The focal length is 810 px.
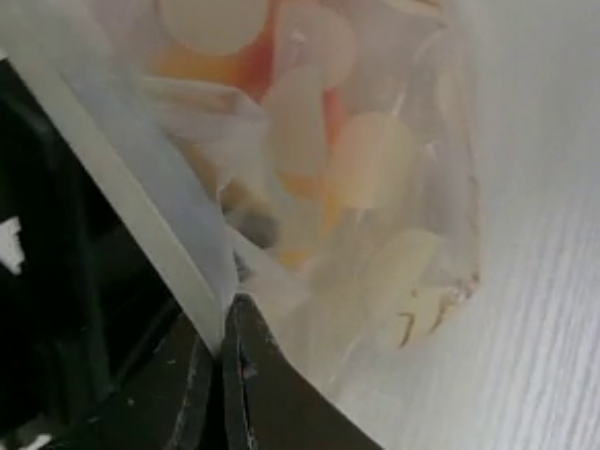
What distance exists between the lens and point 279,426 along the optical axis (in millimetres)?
90

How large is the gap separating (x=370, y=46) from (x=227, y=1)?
5.3cm

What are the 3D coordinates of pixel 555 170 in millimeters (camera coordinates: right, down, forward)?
(88, -19, 286)

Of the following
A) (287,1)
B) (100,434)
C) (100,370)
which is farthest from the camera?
(287,1)

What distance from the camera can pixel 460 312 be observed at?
29.2cm

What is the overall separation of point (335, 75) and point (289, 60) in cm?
1.7

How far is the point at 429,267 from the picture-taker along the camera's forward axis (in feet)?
0.955

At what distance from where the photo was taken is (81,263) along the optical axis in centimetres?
15.2

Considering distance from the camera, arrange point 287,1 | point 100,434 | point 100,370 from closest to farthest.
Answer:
point 100,434 < point 100,370 < point 287,1

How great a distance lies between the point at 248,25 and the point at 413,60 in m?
0.060

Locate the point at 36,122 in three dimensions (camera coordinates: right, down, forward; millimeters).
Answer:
(-46, -18, 138)

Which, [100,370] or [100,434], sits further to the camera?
[100,370]

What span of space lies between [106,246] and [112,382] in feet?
0.098

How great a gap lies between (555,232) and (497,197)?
23mm

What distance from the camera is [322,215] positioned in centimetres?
28.6

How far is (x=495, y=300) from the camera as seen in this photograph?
0.290 m

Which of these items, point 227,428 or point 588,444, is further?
point 588,444

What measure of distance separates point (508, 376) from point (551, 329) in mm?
22

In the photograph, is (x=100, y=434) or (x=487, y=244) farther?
(x=487, y=244)

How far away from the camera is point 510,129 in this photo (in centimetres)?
28.8

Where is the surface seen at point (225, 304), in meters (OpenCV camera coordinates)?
(-0.013, 0.014, 0.140)

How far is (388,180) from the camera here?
28.9 centimetres

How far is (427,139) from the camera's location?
11.41 inches
